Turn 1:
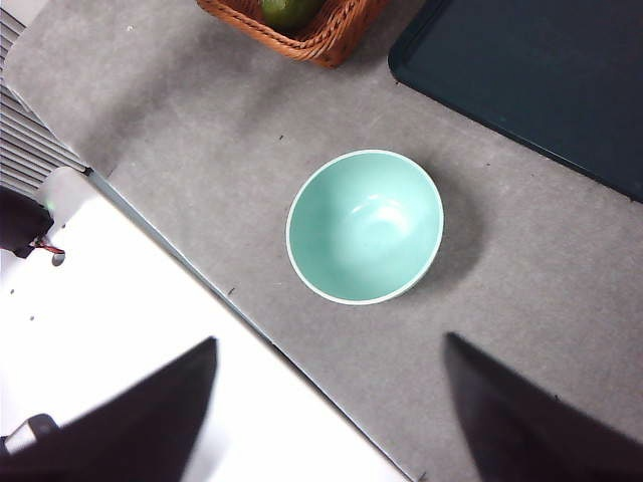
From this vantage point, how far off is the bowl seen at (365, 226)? about 391 millimeters
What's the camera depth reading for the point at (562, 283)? about 327 millimeters
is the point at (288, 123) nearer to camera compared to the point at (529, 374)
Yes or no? no
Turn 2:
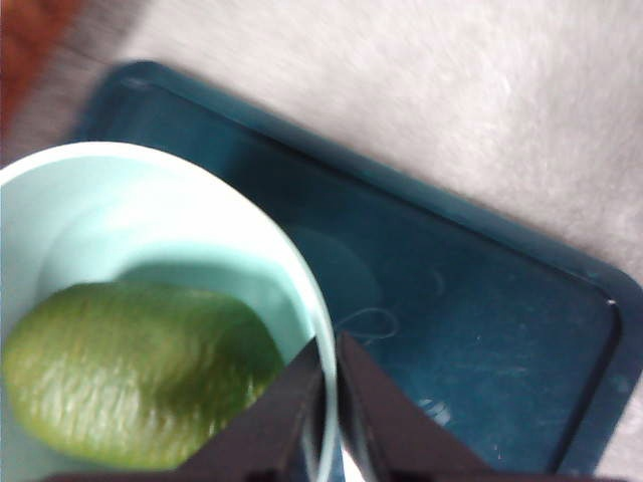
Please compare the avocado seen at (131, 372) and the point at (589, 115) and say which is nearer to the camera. the avocado seen at (131, 372)
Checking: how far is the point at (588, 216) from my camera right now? about 189 millimeters
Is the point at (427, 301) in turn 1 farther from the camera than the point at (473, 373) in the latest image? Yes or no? yes
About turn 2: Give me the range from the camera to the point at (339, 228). about 203 millimeters
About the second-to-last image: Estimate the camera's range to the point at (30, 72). about 633 millimeters
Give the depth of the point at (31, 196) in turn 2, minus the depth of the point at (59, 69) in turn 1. -486 millimeters
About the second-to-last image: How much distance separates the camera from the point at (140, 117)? about 530 millimeters
